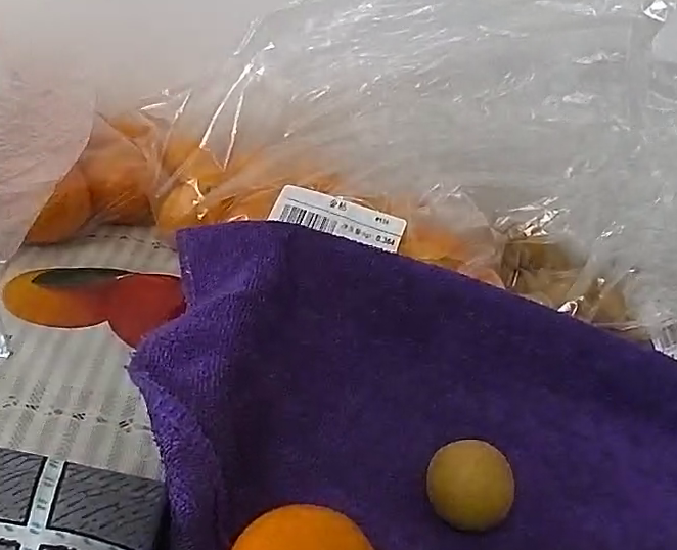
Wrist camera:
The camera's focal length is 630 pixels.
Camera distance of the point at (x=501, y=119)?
Looks like 31.5 centimeters.

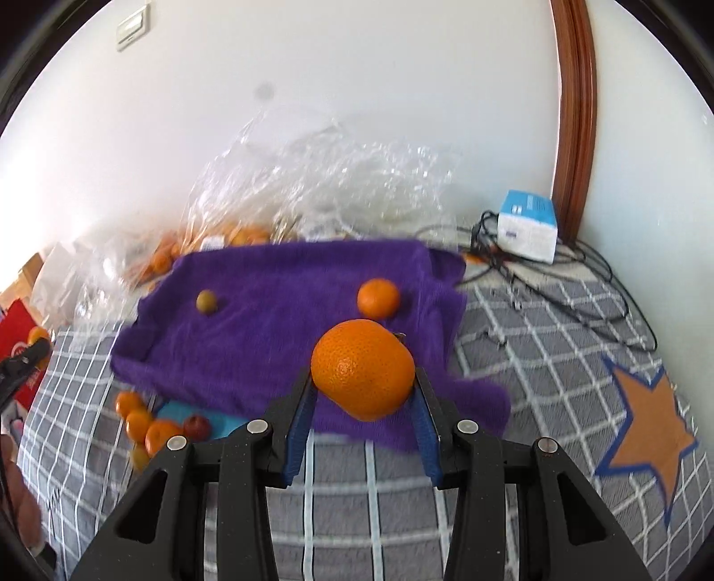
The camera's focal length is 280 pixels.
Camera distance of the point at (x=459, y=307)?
Looks like 21.9 centimeters.

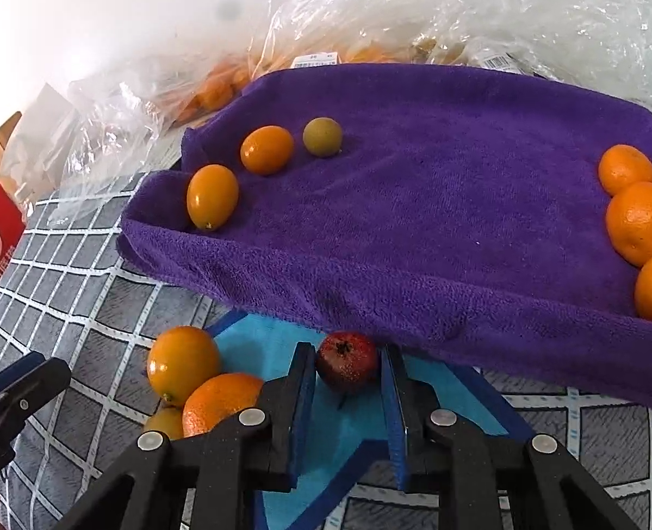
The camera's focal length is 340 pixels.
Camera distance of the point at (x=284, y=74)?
Looks like 25.9 centimeters.

